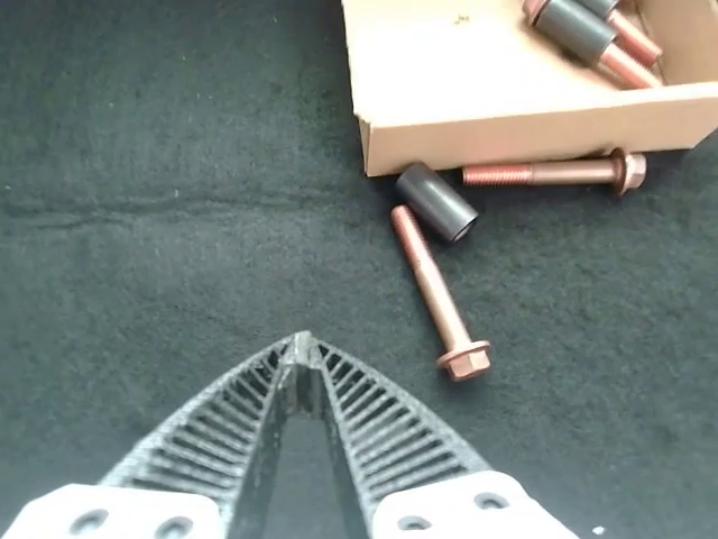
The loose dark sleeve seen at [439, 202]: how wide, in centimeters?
1.9 cm
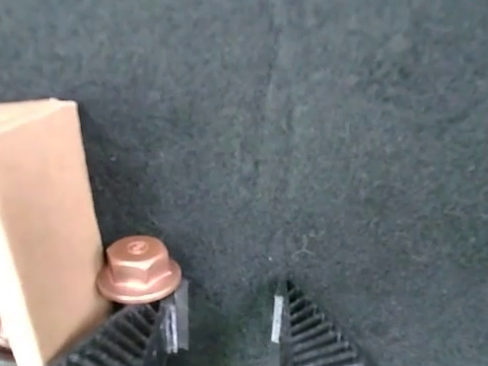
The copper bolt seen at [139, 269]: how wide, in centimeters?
2.1 cm
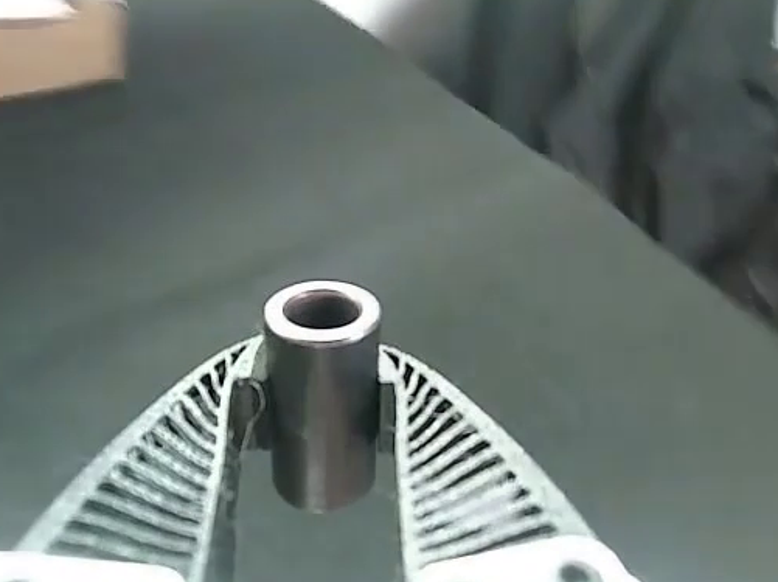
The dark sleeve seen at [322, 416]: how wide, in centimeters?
2.0 cm
